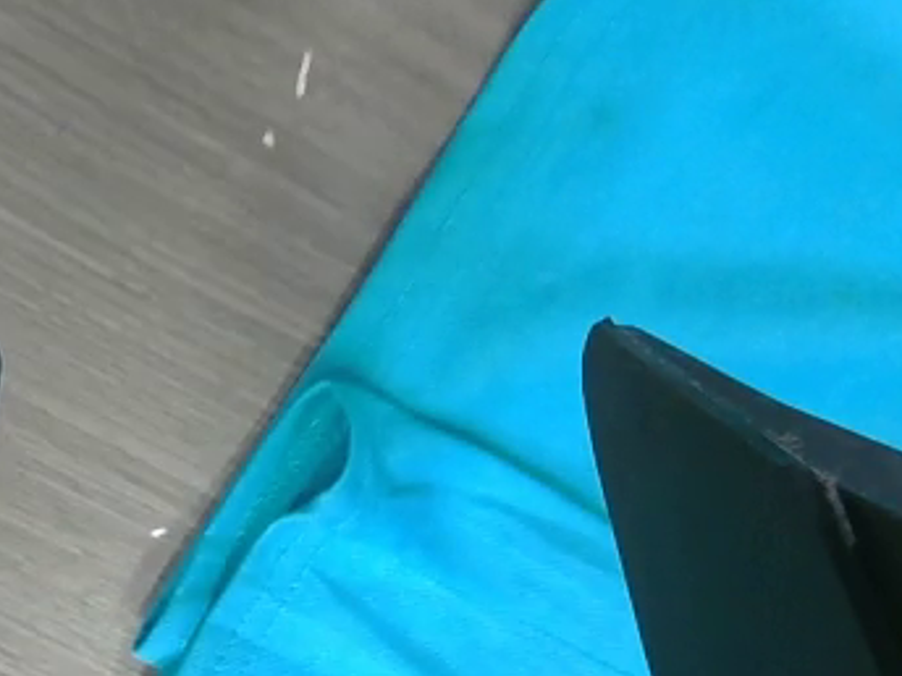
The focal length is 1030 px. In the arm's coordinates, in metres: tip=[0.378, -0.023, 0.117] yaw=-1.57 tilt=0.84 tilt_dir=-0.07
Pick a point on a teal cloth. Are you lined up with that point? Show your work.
Teal cloth: pixel (819, 127)
Going straight down, the gripper lands at: (262, 282)
Offset right in the picture ≈ 0.138 m
Offset up in the picture ≈ 0.038 m
Picture right, in the arm's axes = (cos(yaw), sin(yaw)) = (cos(-1.57), sin(-1.57)) = (0.001, -1.000)
Picture up, in the arm's axes = (-sin(yaw), cos(yaw)) = (1.000, 0.001)
Move = offset right * picture right + offset up * picture up = 0.138 * (0.001, -1.000) + 0.038 * (1.000, 0.001) = (0.038, -0.138) m
Target = tip + move = (0.378, -0.023) + (0.038, -0.138) = (0.416, -0.161) m
Length of the move = sqrt(0.038^2 + (-0.138)^2) = 0.143 m
Lined up (within 0.02 m)? 0.143 >= 0.02, so no
